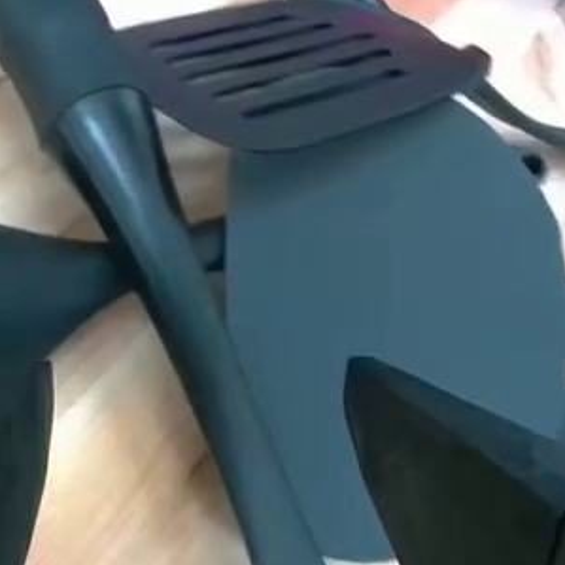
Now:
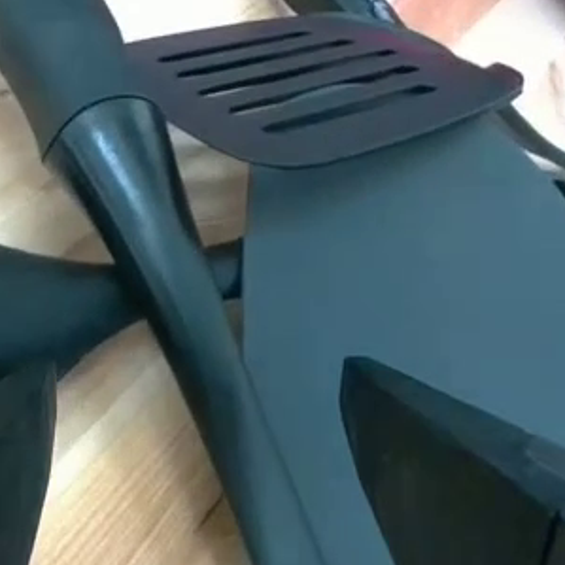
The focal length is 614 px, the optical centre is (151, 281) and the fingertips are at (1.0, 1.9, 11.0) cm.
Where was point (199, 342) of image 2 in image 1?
[186, 318]
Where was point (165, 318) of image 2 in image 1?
[155, 295]
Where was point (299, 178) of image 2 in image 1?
[278, 160]
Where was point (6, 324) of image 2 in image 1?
[11, 298]
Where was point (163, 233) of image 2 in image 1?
[151, 215]
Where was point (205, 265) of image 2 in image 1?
[190, 244]
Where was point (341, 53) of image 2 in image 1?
[320, 37]
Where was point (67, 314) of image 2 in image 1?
[65, 289]
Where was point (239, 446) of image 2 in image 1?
[225, 415]
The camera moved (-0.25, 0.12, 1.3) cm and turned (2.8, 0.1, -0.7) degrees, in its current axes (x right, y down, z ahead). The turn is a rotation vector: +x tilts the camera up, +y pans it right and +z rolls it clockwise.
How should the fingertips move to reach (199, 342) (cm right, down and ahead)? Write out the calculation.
Same point in image 1: (186, 318)
Lens distortion: small
With the camera's turn undone = (186, 318) rotated by (-2.8, -0.1, 0.7) degrees = (184, 349)
Parallax in x = 184 - 199 = -15 px
Pixels from centre = 184 - 151 = 33 px
Depth = (focal length * move right - pixels from centre * move ahead) / parallax = (614 * (-0.25) - 33 * 1.3) / (-15) = (-153.5 - 42.9) / (-15) = -196.4 / (-15) = 13.1 cm
Right of the camera = (x - centre x) * depth / focal length = (199 - 151) * 13.1 / 614 = 1.0 cm
Down from the camera = (y - centre y) * depth / focal length = (342 - 281) * 13.1 / 614 = 1.3 cm
Offset = (right, down, depth) - fingertips = (1.0, 1.3, 13.1) - (1.0, 1.9, 11.0) = (0.0, -0.6, 2.1) cm
Between the fingers? no
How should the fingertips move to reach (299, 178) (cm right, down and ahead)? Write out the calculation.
Same point in image 1: (278, 160)
Lens distortion: small
With the camera's turn undone = (278, 160) rotated by (-2.8, -0.1, 0.7) degrees = (277, 192)
Parallax in x = 277 - 299 = -22 px
Pixels from centre = 277 - 151 = 126 px
Depth = (focal length * move right - pixels from centre * move ahead) / parallax = (614 * (-0.25) - 126 * 1.3) / (-22) = (-153.5 - 163.8) / (-22) = -317.3 / (-22) = 14.4 cm
Right of the camera = (x - centre x) * depth / focal length = (299 - 151) * 14.4 / 614 = 3.5 cm
Down from the camera = (y - centre y) * depth / focal length = (178 - 281) * 14.4 / 614 = -2.4 cm
Offset = (right, down, depth) - fingertips = (3.5, -2.4, 14.4) - (1.0, 1.9, 11.0) = (2.5, -4.3, 3.4) cm
Between the fingers? no
